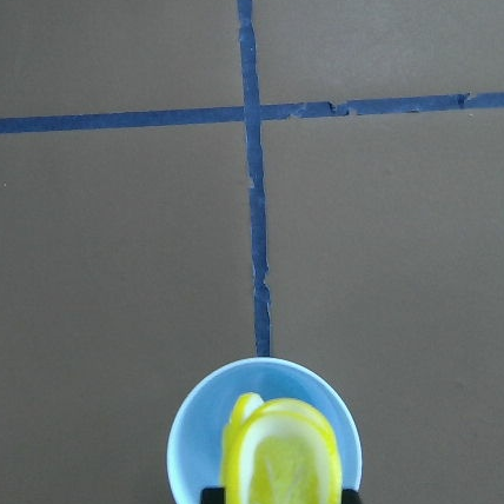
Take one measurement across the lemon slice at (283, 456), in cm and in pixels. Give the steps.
Physical size ≈ 3.0 cm
Endpoints: (227, 456), (338, 456)
Apparent size = 338 − 227 = 111 px
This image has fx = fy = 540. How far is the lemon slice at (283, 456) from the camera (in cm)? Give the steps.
Depth = focal length × physical size / apparent size = 540 × 3.0 / 111 = 14.6 cm
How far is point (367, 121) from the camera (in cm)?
33.3
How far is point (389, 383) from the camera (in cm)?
30.3
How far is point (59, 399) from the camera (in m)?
0.31
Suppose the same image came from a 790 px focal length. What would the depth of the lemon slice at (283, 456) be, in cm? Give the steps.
Depth = focal length × physical size / apparent size = 790 × 3.0 / 111 = 21.4 cm
